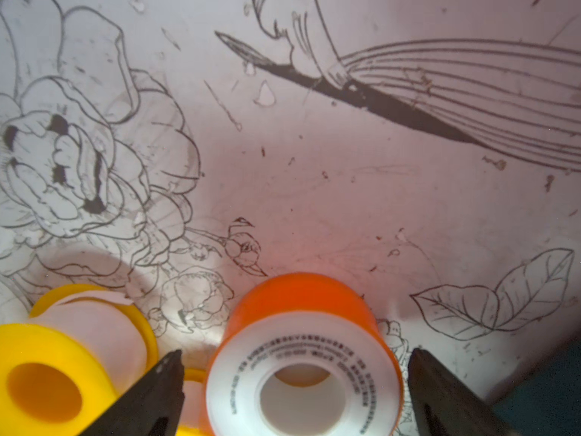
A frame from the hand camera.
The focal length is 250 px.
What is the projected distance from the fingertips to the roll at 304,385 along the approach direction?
1.0 centimetres

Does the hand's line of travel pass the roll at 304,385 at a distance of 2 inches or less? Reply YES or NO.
YES

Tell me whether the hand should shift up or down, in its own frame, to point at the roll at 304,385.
down

